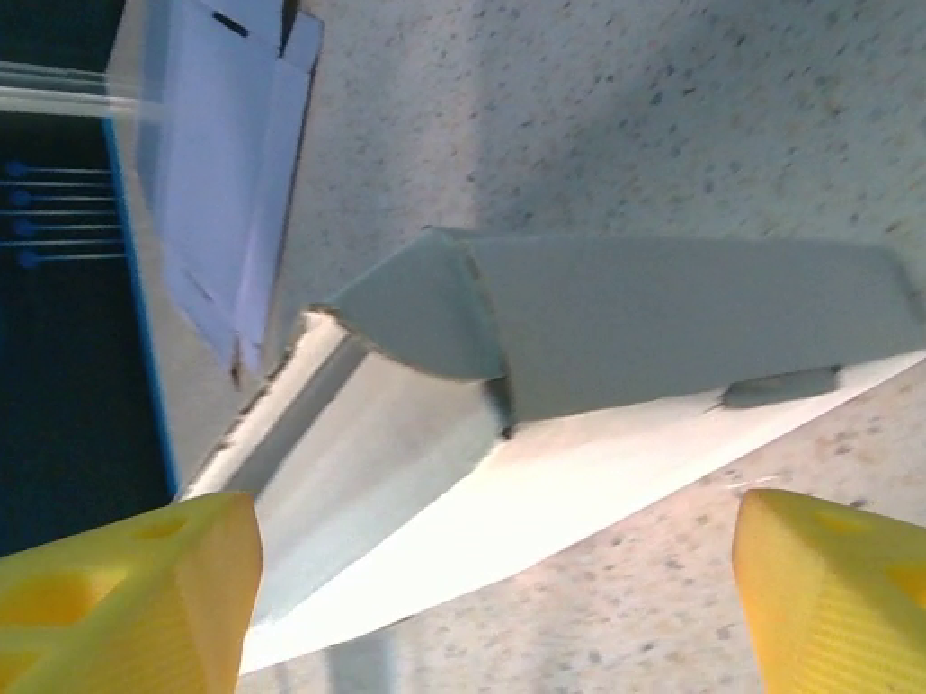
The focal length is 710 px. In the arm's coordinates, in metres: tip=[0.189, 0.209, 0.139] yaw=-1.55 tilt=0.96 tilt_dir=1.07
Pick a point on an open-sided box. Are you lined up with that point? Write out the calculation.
Open-sided box: pixel (664, 308)
Spot straight below the gripper: (899, 392)
Gap right in the image ≈ 0.001 m
Gap up in the image ≈ 0.028 m
Image right, in the arm's axes = (cos(yaw), sin(yaw)) = (cos(-1.55), sin(-1.55)) = (0.021, -1.000)
Image up, in the arm's axes = (-sin(yaw), cos(yaw)) = (1.000, 0.021)
Move = gap right × image right + gap up × image up = 0.001 × (0.021, -1.000) + 0.028 × (1.000, 0.021) = (0.028, 0.000) m
New position = tip + move = (0.189, 0.209) + (0.028, 0.000) = (0.217, 0.209) m
Length of the move = √(0.028² + 0.000²) = 0.028 m
Lined up (within 0.02 m)? 0.028 ≥ 0.02, so no
